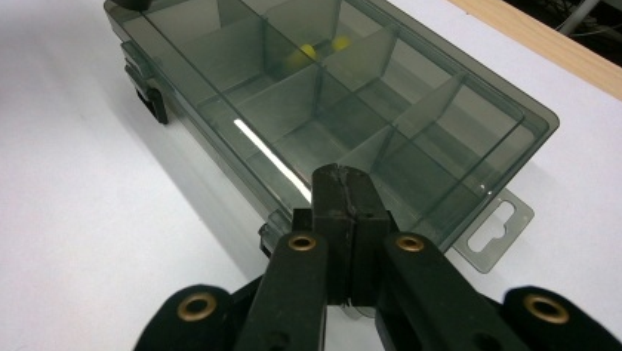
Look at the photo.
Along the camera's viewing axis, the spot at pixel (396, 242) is 0.072 m out.
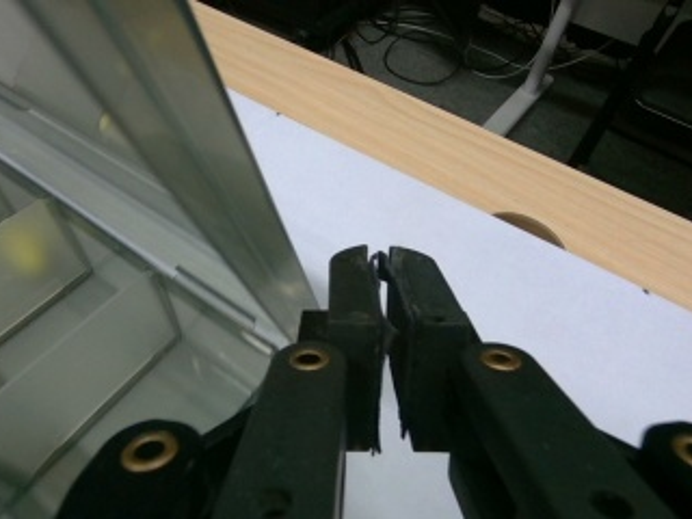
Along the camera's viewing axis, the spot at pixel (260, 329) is 0.129 m out.
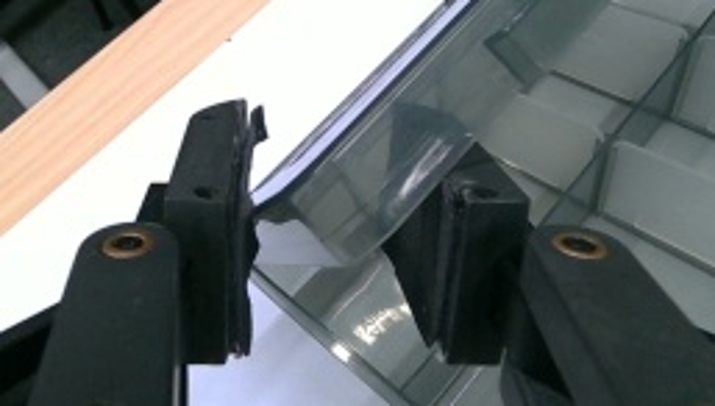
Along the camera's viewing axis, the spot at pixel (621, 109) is 0.240 m out.
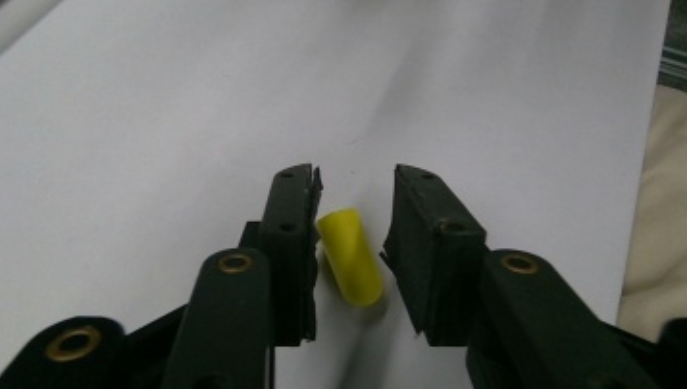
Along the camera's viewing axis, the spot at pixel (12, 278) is 0.112 m out.
